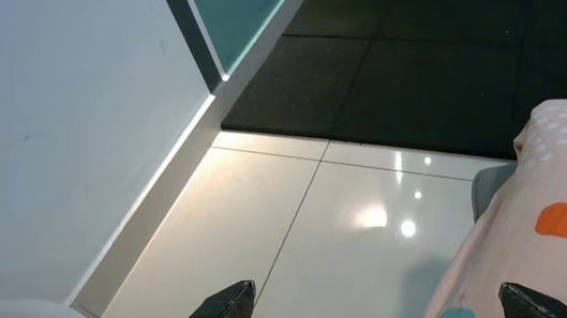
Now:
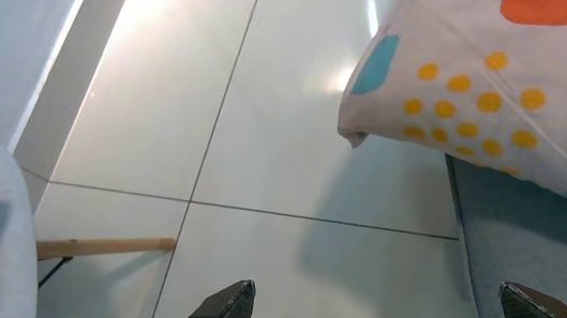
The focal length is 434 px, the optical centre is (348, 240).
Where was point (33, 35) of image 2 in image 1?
[121, 194]
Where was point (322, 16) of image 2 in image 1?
[371, 199]
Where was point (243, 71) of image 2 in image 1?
[296, 238]
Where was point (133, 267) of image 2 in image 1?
out of view
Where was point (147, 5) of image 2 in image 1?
[217, 169]
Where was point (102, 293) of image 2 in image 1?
out of view
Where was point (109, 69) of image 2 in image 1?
[175, 220]
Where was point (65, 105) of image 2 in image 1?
[131, 250]
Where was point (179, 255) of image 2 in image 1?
out of view
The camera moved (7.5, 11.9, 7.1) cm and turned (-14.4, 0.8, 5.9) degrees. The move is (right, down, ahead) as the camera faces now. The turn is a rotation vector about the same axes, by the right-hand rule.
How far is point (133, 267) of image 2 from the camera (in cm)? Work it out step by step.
Match in image 1: out of view, so can't triangulate
Depth ~ 85.6 cm
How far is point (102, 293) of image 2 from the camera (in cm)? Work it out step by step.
Match in image 1: out of view, so can't triangulate
Depth ~ 85.5 cm
